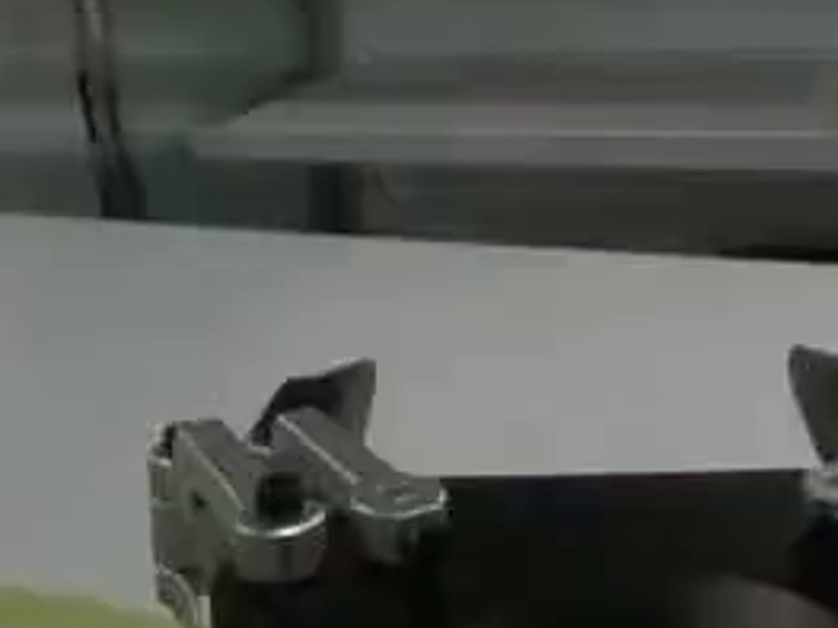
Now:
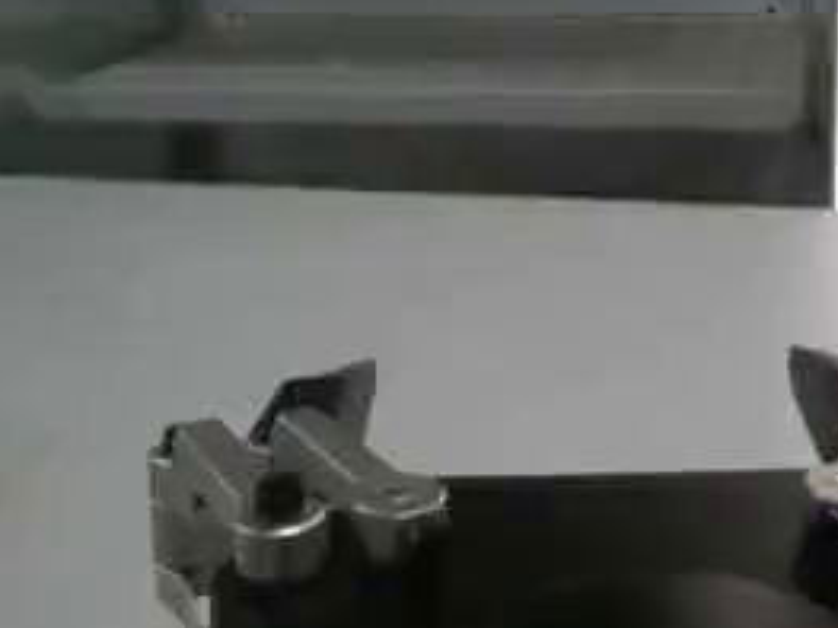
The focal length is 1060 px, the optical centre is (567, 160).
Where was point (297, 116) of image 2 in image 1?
[441, 157]
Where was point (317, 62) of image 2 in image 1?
[457, 103]
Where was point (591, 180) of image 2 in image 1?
[725, 219]
